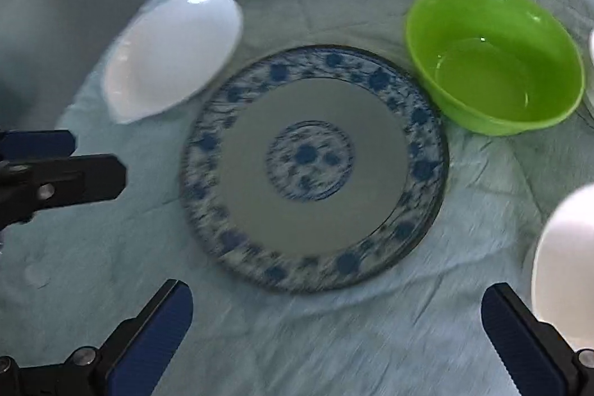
Please check if the blue-patterned plate's width goes beyond 30 centimetres.
no
If I'm looking through this camera, how far away is the blue-patterned plate?
23.2 centimetres
Is the white bowl near x=165, y=57 nearer to the camera than the green bowl near x=496, y=62, or the other way round?
the green bowl
